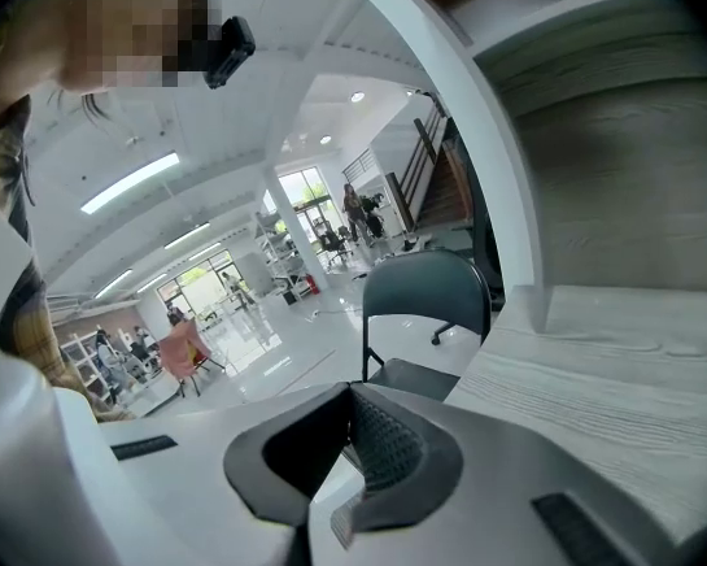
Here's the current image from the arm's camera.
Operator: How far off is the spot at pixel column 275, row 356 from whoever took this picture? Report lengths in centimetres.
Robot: From the viewpoint of this photo, the spot at pixel column 275, row 356 is 209.6 cm away.
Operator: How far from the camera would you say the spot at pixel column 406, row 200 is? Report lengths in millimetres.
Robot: The range from the camera to the spot at pixel column 406, row 200 is 3774 mm.
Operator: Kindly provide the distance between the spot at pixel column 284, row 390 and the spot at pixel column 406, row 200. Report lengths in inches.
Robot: Going straight from the spot at pixel column 284, row 390 to the spot at pixel column 406, row 200 covers 151.8 in.
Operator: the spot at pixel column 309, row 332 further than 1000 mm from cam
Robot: yes
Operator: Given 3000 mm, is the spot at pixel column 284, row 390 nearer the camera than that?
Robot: yes
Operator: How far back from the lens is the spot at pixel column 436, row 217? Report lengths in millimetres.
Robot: The depth of the spot at pixel column 436, row 217 is 3413 mm.
